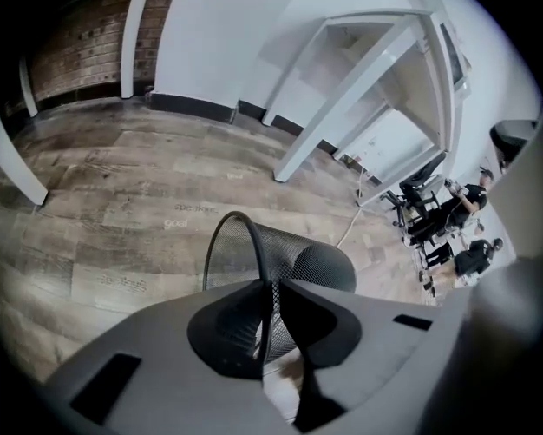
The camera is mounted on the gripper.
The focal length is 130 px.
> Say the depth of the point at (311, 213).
about 0.559 m
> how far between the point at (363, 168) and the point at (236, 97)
about 1.505 m
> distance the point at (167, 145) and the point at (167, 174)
about 0.149 m
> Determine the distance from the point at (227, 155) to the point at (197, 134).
about 0.174 m
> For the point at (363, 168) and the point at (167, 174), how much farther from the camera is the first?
about 0.979 m
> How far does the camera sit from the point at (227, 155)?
about 0.469 m
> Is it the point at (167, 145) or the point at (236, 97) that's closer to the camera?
the point at (167, 145)
